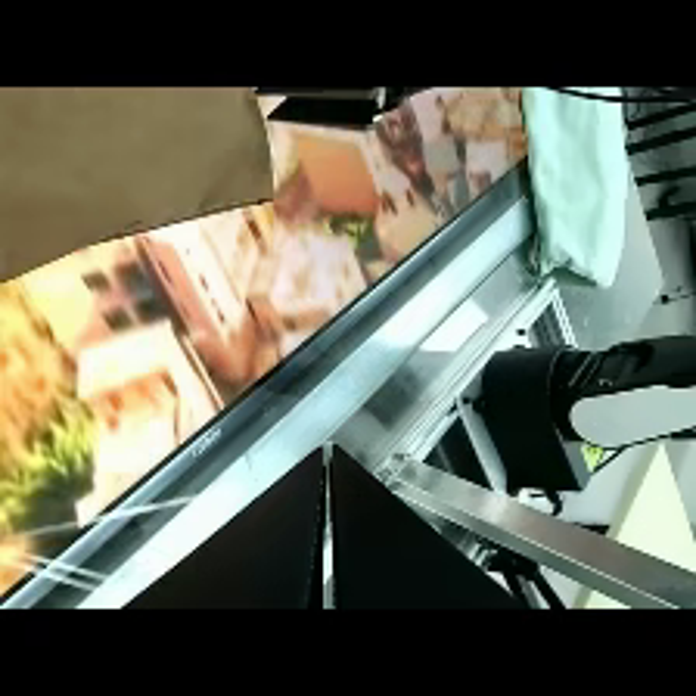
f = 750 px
The distance between the lens and point column 343, row 408 is 60 cm.
Point column 57, row 268 lies at roughly 44 cm from the camera.
The vector from point column 486, row 128 to point column 343, row 408 has a length of 38 cm.
With point column 250, row 439 set to zero depth, point column 585, row 293 sits at 38 cm.
Checking point column 318, row 371 against point column 486, row 128, the one with less depth is point column 318, row 371.
Measured point to point, point column 585, row 147 and point column 585, row 293 are 18 cm apart.
The depth at point column 585, row 147 is 84 cm.
Measured in 3D, the distance from point column 57, row 268 to point column 318, row 371 is 22 cm.
